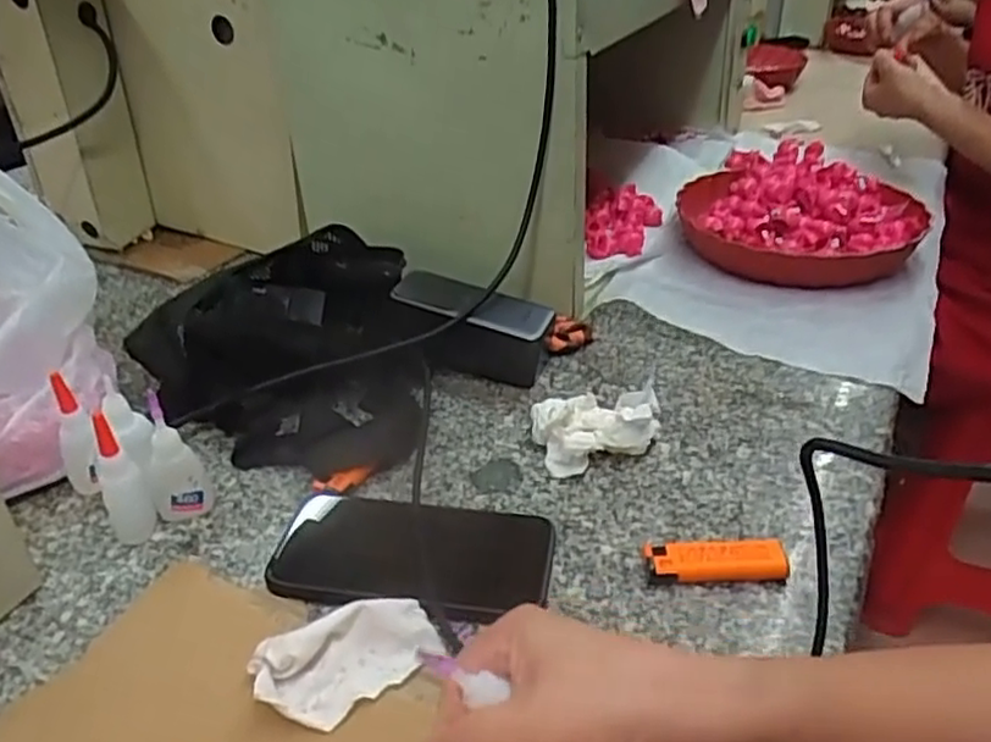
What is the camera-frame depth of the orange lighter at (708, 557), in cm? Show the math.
Edge pixels: (647, 564), (789, 560)
True size parallel to the image plane ≈ 8.3 cm
Size in pixels = √((789 - 647)² + (564 - 560)²) = 142 px
Focal length ≈ 780 px
Distance from the camera = focal length · true size / size in pixels = 780 · 8.3 / 142 = 45.6 cm
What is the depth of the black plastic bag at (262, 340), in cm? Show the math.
Edge pixels: (133, 359), (415, 361)
True size parallel to the image plane ≈ 22.6 cm
Size in pixels = √((415 - 133)² + (361 - 359)²) = 282 px
Distance from the camera = focal length · true size / size in pixels = 780 · 22.6 / 282 = 62.5 cm
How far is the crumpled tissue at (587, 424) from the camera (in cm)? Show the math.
Edge pixels: (531, 435), (659, 412)
True size parallel to the image plane ≈ 9.3 cm
Size in pixels = √((659 - 531)² + (435 - 412)²) = 130 px
Distance from the camera = focal length · true size / size in pixels = 780 · 9.3 / 130 = 55.8 cm
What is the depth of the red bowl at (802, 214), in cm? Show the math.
Edge pixels: (676, 206), (930, 224)
True size parallel to the image plane ≈ 26.5 cm
Size in pixels = √((930 - 676)² + (224 - 206)²) = 255 px
Distance from the camera = focal length · true size / size in pixels = 780 · 26.5 / 255 = 81.1 cm
